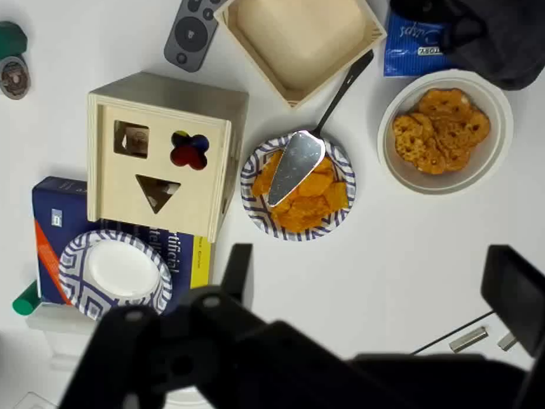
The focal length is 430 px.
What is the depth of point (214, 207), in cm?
46.3
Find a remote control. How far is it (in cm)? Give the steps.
Position in the image: (195, 25)
Endpoints: (174, 21), (212, 36)
Span in pixels = sqrt((212 - 174)**2 + (36 - 21)**2) = 41 px
True span ~ 4.7 cm
Depth = focal length * true span / span in pixels = 430 * 4.7 / 41 = 49.3 cm
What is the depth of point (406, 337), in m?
0.700
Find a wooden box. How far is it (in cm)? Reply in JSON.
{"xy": [150, 193], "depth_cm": 46.8}
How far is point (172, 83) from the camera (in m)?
0.511
